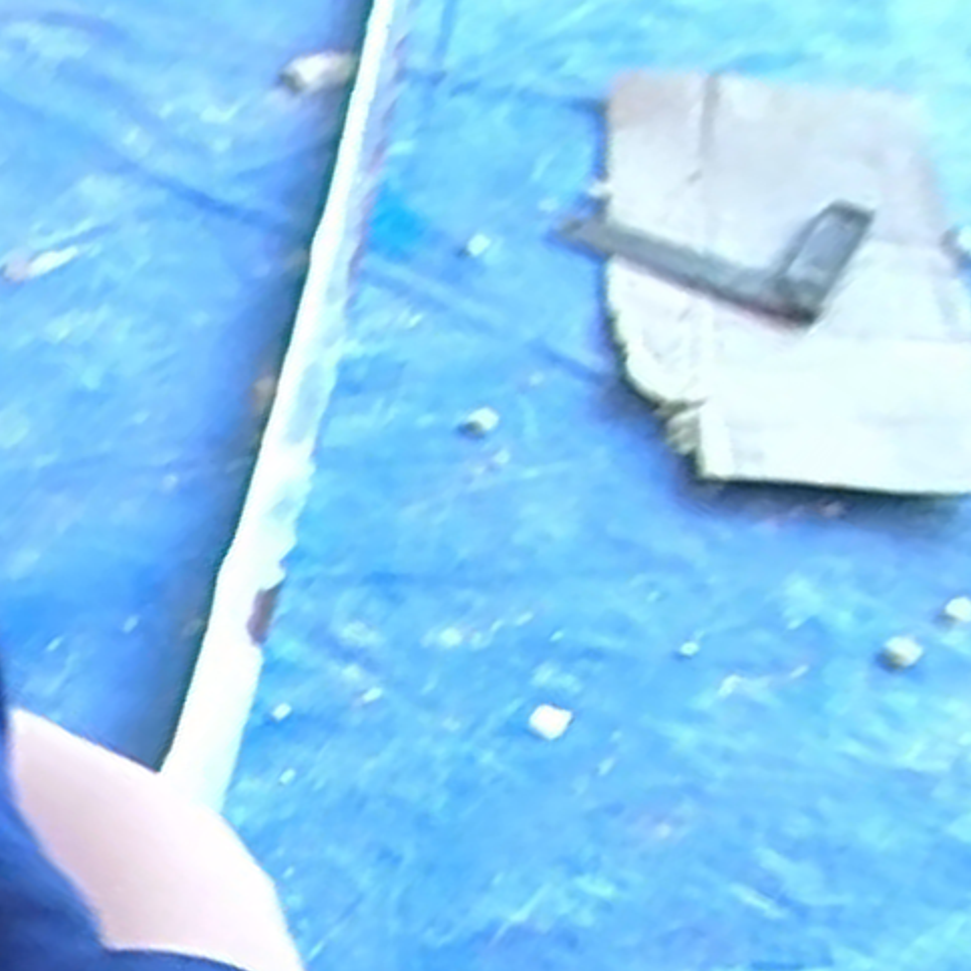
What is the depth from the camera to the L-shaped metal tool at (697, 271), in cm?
113.2
